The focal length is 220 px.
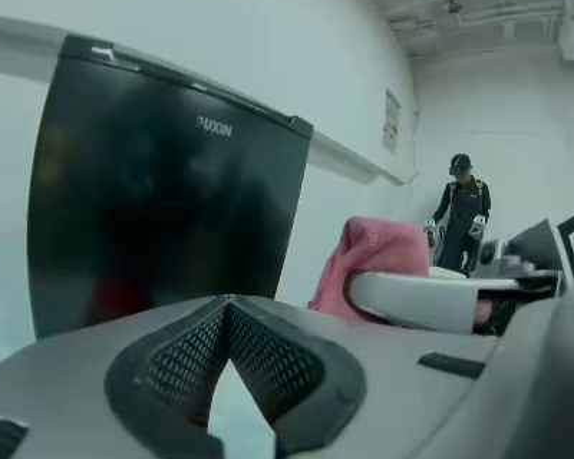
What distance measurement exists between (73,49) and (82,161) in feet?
0.418

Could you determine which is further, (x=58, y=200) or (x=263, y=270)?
(x=263, y=270)

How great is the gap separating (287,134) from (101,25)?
72.7cm

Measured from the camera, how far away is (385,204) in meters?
2.347

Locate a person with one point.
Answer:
[462,207]

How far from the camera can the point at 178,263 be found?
26.6cm

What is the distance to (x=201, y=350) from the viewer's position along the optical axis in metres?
0.085

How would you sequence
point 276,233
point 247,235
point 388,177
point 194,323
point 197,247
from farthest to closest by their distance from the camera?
point 388,177, point 276,233, point 247,235, point 197,247, point 194,323

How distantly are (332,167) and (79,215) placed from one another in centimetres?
156.5

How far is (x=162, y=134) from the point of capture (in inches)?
7.89

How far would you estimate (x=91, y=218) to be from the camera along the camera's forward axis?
17.6cm

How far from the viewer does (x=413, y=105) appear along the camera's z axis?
222.6 cm

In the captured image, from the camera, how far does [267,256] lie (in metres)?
0.380

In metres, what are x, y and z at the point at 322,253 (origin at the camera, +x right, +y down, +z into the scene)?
(0.276, 0.187, 1.762)

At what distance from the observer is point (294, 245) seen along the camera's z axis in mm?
1498

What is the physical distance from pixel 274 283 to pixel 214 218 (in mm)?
193

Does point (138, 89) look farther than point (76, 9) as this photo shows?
No

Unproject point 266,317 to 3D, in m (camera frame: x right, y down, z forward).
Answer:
(-0.008, 0.038, 0.092)
